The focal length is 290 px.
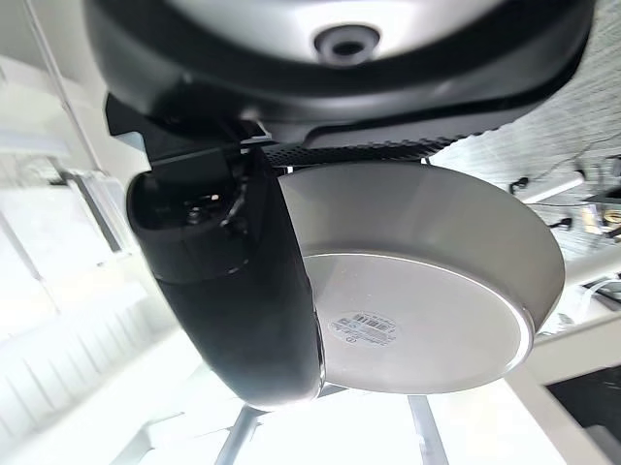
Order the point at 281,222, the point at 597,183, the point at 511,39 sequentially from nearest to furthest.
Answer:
1. the point at 511,39
2. the point at 281,222
3. the point at 597,183

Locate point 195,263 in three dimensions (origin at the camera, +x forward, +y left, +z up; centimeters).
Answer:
(5.5, 2.2, -0.4)

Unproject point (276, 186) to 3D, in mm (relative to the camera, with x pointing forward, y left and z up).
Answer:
(64, 7, 13)

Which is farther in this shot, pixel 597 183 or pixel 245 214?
pixel 597 183

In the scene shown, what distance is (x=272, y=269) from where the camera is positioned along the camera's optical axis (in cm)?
6.1

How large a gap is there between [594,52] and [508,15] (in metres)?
1.32

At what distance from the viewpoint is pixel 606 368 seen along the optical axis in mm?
410

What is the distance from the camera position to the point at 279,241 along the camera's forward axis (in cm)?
6.3

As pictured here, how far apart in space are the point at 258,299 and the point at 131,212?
3.1 centimetres

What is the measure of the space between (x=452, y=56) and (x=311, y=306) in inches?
2.61

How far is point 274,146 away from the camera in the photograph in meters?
0.11

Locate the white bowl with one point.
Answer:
[417, 291]

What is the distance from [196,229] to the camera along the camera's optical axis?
0.05m

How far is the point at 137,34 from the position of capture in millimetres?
42

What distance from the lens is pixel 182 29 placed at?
41mm

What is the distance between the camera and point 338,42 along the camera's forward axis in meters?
0.04
